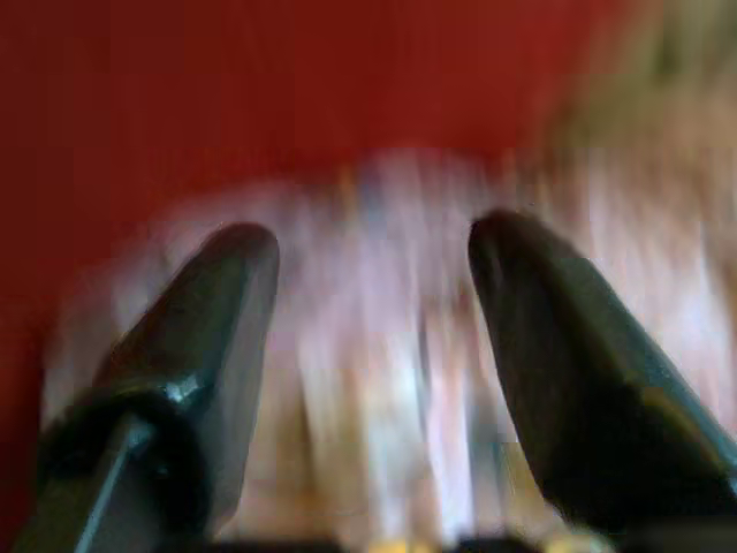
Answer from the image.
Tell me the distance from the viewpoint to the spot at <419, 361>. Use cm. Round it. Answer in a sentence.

The range from the camera to the spot at <419, 361> is 26 centimetres.

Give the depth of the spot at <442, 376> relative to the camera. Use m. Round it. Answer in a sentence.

The camera is separated from the spot at <442, 376> by 0.29 metres.

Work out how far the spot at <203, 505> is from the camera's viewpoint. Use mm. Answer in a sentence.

Seen from the camera, the spot at <203, 505> lies at a depth of 63 millimetres.

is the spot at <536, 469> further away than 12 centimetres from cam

no

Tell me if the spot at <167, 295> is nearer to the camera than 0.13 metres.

yes

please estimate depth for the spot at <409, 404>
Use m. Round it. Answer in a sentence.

Measured from the camera, the spot at <409, 404> is 0.25 metres away.

